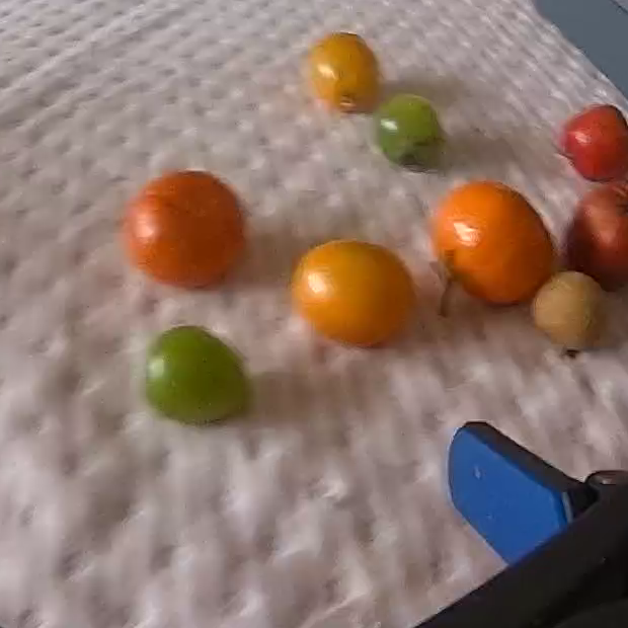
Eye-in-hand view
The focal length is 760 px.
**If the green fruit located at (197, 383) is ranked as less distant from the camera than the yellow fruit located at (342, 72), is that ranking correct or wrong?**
Correct.

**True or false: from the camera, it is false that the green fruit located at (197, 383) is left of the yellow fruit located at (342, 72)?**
False.

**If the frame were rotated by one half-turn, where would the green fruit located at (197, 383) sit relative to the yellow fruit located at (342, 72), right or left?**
Right.

